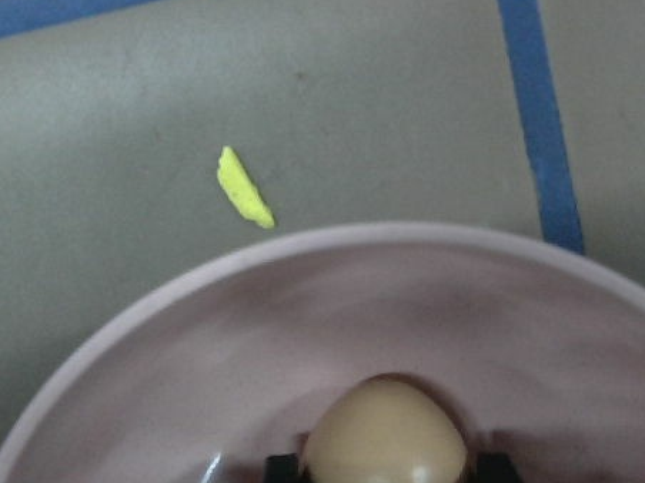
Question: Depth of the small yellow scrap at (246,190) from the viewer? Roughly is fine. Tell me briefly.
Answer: Roughly 174 millimeters.

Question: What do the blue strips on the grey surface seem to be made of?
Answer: They seem to be made of adhesive tape.

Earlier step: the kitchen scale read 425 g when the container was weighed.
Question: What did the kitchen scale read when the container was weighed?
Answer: 425 g

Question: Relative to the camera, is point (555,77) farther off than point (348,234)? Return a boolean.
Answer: true

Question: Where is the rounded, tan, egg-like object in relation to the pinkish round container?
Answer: The rounded tan object is inside the pinkish container.

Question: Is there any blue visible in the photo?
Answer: Yes, there is blue in the photo.

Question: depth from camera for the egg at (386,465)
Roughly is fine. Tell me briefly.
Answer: 142 millimeters, roughly.

